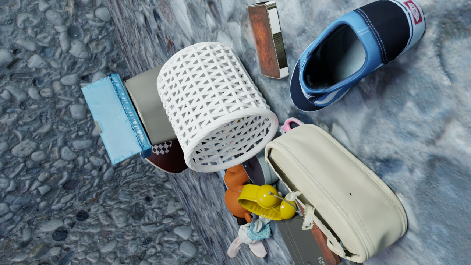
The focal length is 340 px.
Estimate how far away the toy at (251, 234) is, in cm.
102.5
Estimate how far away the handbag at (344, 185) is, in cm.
52.4
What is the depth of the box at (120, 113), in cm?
89.6
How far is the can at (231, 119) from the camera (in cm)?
81.8
